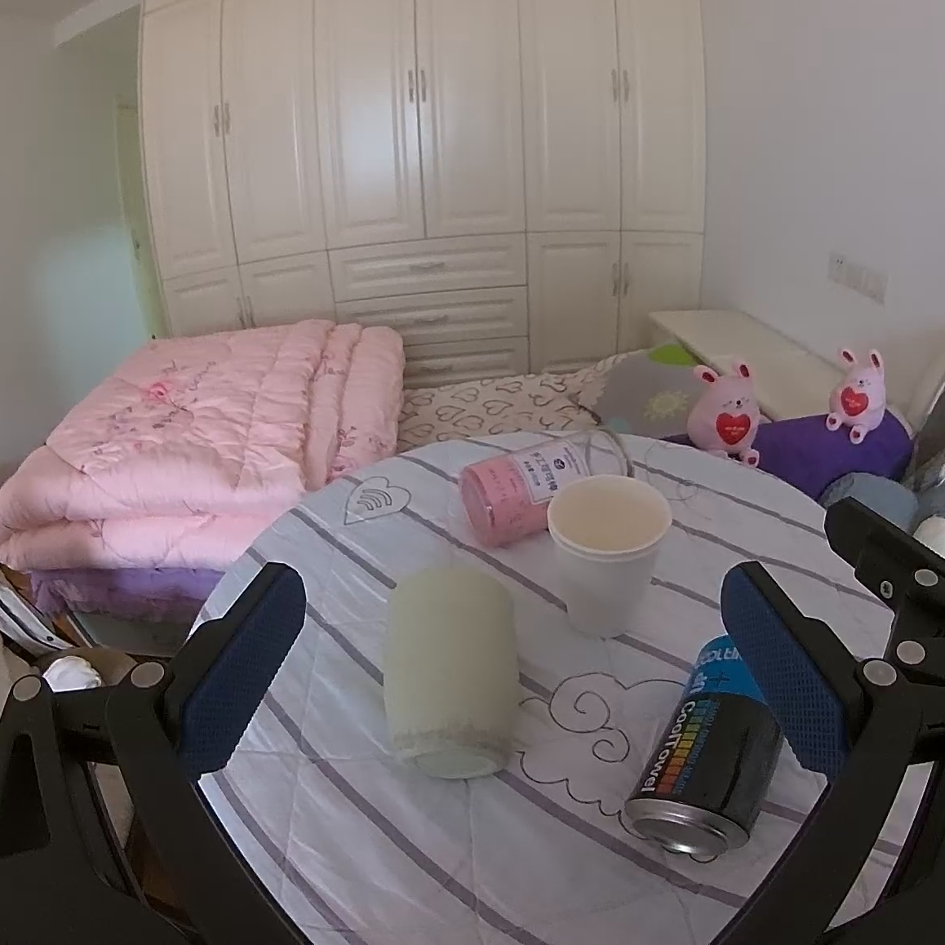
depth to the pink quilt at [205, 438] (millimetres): 863
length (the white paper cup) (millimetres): 99
